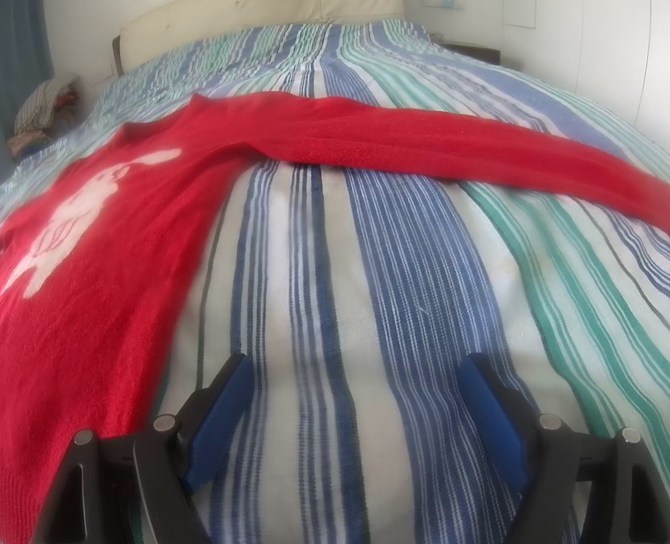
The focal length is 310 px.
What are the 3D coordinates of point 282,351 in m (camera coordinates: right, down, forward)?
(-0.018, 0.027, 0.106)

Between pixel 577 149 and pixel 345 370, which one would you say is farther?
pixel 577 149

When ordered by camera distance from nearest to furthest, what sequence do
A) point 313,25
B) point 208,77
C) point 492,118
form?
point 492,118 < point 208,77 < point 313,25

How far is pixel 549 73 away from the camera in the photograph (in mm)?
1006

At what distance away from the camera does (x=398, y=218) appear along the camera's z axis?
0.15 meters

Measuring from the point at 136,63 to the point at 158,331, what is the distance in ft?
6.61

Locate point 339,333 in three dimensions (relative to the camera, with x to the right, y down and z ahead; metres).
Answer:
(0.002, 0.021, 0.108)

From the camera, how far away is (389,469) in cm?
7.5

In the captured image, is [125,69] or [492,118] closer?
[492,118]

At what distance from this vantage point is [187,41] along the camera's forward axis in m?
1.19

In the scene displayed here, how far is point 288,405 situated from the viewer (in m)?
0.09

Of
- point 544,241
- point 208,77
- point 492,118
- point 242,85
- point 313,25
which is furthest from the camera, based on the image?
point 313,25

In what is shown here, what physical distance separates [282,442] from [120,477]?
51 millimetres

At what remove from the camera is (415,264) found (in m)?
0.13

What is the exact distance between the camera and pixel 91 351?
0.11m

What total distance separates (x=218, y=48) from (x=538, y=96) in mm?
1439

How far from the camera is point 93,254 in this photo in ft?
0.52

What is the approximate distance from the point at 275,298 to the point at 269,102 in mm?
260

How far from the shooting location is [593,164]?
0.16 metres

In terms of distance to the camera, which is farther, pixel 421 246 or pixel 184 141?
pixel 184 141

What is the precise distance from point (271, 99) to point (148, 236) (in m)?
0.22

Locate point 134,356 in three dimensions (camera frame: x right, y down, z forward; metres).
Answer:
(-0.081, 0.033, 0.105)

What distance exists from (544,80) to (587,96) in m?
0.34
